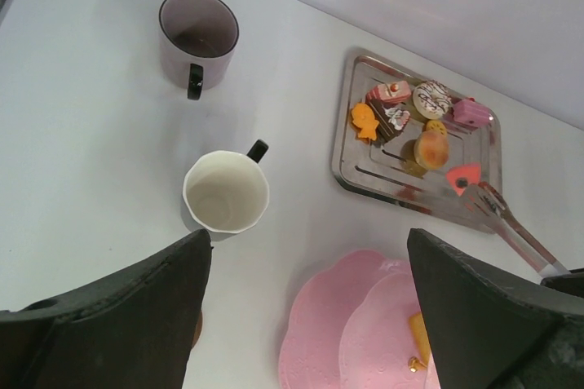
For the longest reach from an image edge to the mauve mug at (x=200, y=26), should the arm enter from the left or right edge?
Right
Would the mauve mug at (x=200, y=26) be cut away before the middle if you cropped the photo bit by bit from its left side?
Yes
